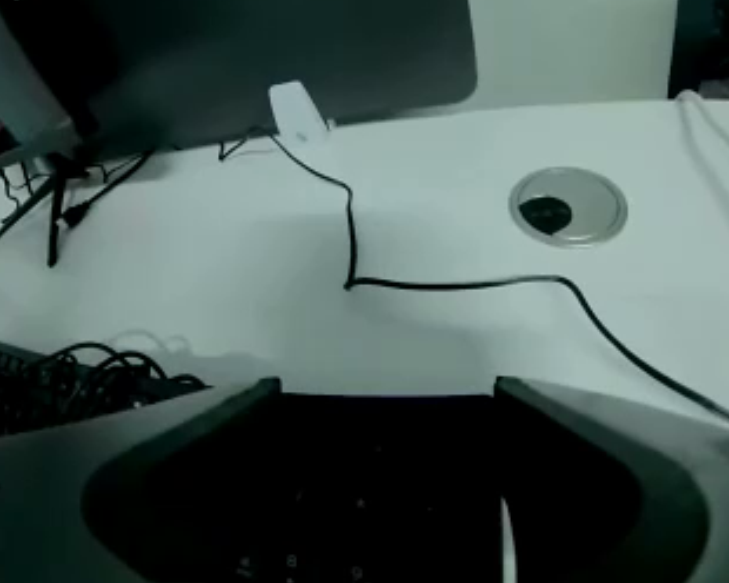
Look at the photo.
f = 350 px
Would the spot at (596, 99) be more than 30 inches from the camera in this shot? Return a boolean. False
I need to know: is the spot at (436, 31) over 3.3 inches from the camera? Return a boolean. True
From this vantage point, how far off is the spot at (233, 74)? 10 inches
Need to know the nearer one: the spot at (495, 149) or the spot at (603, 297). The spot at (603, 297)
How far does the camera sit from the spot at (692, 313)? 5 inches
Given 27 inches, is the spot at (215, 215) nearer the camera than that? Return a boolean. True
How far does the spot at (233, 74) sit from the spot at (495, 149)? 9 inches
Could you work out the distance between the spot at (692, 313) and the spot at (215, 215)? 12 inches
